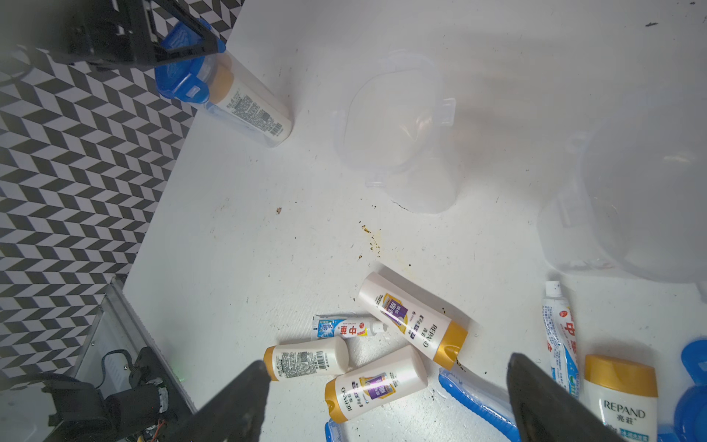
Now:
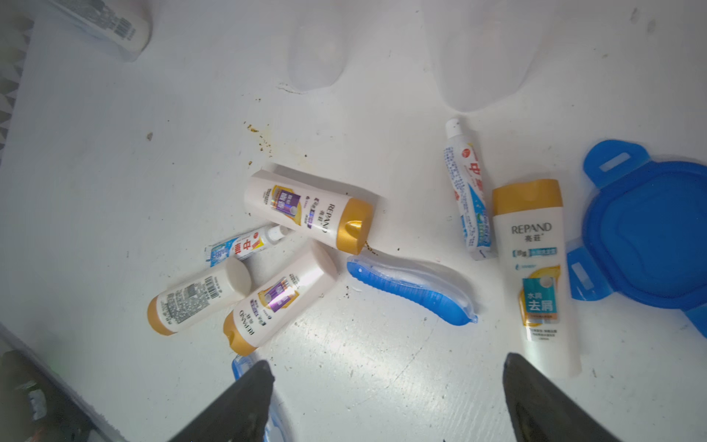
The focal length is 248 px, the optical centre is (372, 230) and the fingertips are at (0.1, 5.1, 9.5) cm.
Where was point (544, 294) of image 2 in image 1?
out of view
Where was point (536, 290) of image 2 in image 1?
out of view
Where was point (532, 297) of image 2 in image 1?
out of view
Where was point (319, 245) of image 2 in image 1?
[417, 352]
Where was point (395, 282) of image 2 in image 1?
[483, 407]
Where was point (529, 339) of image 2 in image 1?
out of view
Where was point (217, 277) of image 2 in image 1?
[327, 353]
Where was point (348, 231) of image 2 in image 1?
[446, 352]
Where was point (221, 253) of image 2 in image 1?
[327, 327]
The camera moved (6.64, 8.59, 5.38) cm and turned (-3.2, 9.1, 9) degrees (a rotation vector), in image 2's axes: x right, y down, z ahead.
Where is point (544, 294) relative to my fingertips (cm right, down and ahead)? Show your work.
In image 1: out of view, so can't triangulate
Depth ≈ 15.7 cm
Right of the camera ≈ 10.8 cm
Down from the camera ≈ 3.7 cm
From the fingertips = (right, down, depth) − fingertips = (10.8, 3.7, 15.7) − (0.1, 5.1, 9.5) = (10.7, -1.4, 6.2) cm
Between the fingers? no
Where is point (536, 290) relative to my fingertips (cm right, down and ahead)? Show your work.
In image 1: out of view, so can't triangulate
Depth ≈ 15.9 cm
Right of the camera ≈ 10.5 cm
Down from the camera ≈ 3.5 cm
From the fingertips = (right, down, depth) − fingertips = (10.5, 3.5, 15.9) − (0.1, 5.1, 9.5) = (10.4, -1.6, 6.4) cm
Between the fingers? no
